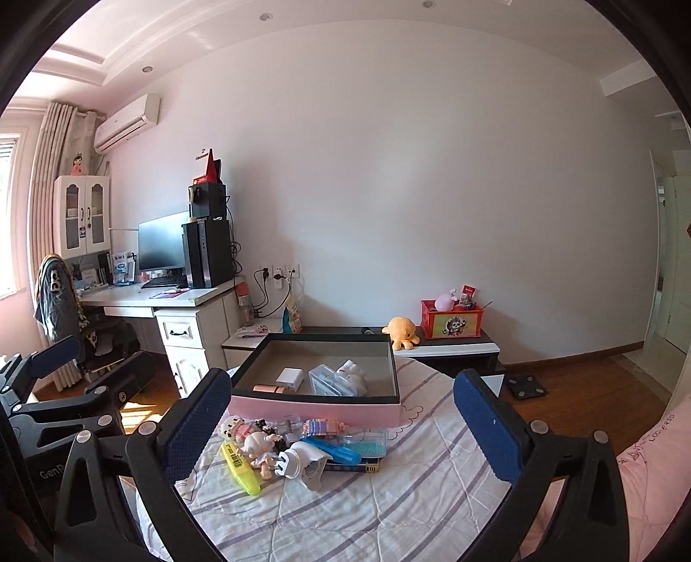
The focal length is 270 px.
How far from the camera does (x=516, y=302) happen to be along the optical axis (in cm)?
147.6

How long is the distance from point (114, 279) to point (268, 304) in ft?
5.12

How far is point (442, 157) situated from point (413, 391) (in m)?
1.41

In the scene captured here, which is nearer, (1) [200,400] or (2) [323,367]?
(1) [200,400]

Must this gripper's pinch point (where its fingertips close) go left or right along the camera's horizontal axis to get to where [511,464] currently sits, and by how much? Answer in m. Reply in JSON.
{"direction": "right", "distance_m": 0.051}

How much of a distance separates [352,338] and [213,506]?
1.446ft

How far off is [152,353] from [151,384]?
1.572 ft

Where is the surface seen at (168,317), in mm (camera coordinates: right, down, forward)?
(-872, 108, 1146)

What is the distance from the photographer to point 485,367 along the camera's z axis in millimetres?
1225

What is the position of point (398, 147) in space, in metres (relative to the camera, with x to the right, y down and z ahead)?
(0.341, -0.866, 1.357)

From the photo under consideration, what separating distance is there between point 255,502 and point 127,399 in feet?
0.76

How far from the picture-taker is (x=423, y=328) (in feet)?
4.85

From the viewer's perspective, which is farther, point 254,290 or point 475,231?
point 254,290

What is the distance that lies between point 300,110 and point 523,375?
2.31m

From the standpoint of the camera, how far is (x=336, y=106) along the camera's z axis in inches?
52.21

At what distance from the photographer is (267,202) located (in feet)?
4.95

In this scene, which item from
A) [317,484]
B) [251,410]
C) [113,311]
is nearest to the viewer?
[317,484]

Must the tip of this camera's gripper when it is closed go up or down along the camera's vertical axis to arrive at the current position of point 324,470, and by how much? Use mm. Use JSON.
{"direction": "down", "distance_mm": 186}

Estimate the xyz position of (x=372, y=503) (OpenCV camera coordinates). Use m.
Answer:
(0.036, 0.235, 0.234)

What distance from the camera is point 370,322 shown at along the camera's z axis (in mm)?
1613

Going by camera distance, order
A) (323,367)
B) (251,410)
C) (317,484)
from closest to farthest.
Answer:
(317,484) → (251,410) → (323,367)

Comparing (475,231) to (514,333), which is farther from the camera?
(514,333)

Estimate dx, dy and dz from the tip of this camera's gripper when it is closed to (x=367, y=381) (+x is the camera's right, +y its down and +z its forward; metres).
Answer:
(0.052, 0.127, 0.364)

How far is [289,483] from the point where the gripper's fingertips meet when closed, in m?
0.25

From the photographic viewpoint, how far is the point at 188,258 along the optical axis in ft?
4.16

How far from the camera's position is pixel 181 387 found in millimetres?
1272

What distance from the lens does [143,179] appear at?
1552 mm
